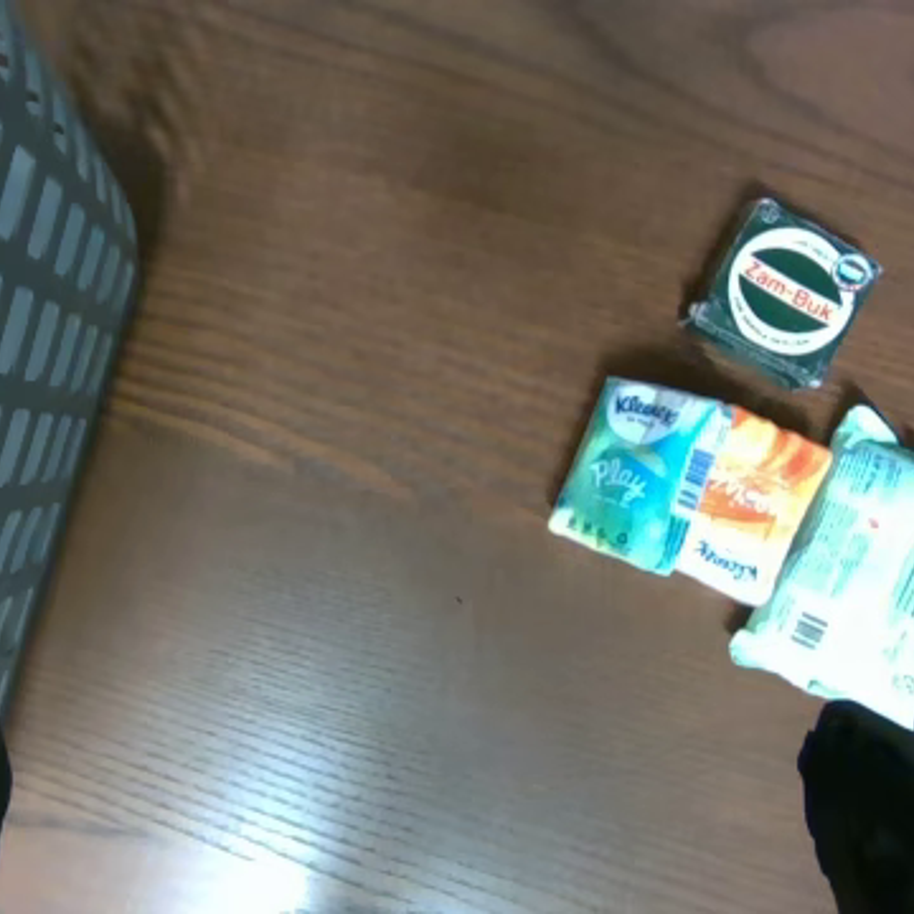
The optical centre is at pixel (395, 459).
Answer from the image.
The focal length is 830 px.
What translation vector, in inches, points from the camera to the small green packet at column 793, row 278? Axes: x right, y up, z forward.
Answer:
(6.8, 3.1, 14.1)
